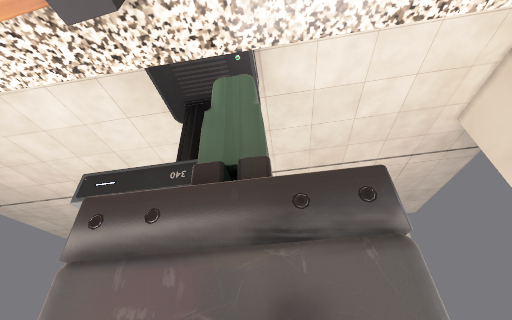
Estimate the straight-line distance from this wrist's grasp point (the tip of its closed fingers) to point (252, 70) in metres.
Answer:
0.935

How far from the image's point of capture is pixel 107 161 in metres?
1.858

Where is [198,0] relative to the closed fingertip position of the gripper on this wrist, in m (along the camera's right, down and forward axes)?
(-0.044, -0.115, 0.084)

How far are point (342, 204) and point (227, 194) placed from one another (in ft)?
0.106

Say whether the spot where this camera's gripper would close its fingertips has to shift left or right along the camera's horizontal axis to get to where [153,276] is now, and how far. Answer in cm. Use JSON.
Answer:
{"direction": "left", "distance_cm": 1.7}

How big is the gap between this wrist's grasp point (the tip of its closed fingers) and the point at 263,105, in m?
1.387

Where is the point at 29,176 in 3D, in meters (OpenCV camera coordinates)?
(-1.930, 0.141, 1.966)

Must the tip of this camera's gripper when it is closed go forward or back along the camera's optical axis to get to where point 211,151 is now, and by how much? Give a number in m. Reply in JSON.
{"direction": "back", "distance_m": 0.041}

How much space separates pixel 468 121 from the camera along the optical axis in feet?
5.165

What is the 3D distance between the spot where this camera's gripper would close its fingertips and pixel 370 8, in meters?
0.193

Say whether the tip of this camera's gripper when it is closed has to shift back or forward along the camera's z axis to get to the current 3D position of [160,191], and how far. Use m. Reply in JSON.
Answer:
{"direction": "back", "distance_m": 0.056}

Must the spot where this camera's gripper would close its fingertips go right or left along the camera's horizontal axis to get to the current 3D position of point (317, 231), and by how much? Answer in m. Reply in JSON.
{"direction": "right", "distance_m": 0.024}

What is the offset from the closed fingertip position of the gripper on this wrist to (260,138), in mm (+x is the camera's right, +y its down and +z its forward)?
(10, 23, -41)

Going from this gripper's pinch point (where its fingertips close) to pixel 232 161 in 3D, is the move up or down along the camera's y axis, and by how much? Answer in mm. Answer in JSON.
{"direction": "down", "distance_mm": 31}

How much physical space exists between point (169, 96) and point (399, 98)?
139.8 cm

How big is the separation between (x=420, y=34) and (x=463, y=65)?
40.3 cm

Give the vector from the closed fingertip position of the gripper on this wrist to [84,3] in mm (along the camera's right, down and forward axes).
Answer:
(-128, -94, 57)

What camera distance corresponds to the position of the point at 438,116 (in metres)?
1.646

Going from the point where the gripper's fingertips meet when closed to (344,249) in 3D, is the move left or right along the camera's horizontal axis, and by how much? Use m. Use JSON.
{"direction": "right", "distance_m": 0.030}

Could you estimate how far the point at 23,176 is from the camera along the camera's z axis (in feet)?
6.435
